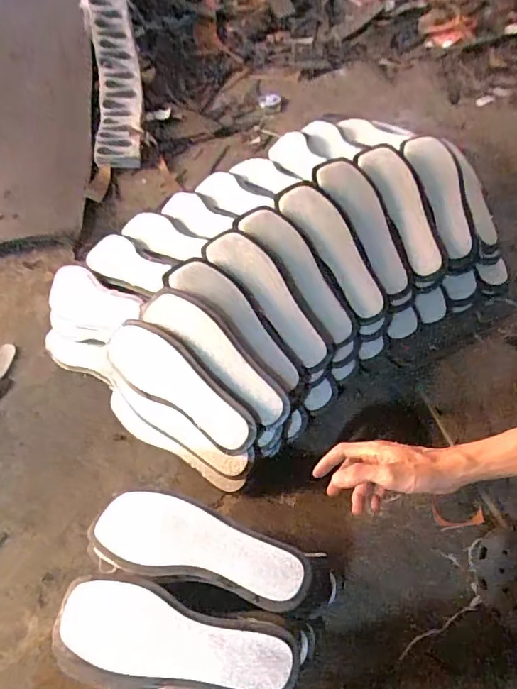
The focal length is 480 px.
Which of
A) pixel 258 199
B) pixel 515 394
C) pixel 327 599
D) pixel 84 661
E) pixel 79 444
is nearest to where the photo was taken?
pixel 84 661

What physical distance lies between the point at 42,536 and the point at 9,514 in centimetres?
6.7

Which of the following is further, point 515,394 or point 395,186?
point 395,186

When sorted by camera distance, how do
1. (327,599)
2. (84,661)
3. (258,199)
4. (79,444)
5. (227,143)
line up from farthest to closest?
(227,143)
(258,199)
(79,444)
(327,599)
(84,661)

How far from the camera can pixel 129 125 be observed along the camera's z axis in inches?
48.13

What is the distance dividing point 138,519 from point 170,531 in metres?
0.041

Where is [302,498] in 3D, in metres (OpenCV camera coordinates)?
(0.062, 0.219, 0.648)

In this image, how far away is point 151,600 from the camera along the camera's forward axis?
0.450 meters

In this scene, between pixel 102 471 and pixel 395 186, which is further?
pixel 395 186

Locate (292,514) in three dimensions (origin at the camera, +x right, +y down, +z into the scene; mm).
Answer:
(48, 236, 634)

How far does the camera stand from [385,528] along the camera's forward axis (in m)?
0.600

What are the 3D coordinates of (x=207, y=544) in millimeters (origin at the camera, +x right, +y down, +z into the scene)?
(-53, 209, 480)

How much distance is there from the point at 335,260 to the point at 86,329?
40.7cm

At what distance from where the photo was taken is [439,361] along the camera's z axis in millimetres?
745

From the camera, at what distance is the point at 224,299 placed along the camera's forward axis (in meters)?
0.698

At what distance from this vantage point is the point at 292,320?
2.340 feet

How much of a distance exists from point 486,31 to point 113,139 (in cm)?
112.1

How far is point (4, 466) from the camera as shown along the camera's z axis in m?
0.771

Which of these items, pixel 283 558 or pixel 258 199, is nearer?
pixel 283 558

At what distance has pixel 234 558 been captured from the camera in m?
0.464

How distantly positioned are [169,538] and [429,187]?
0.694 metres

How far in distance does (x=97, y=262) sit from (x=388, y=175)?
19.49 inches

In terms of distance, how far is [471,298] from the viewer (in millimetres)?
780
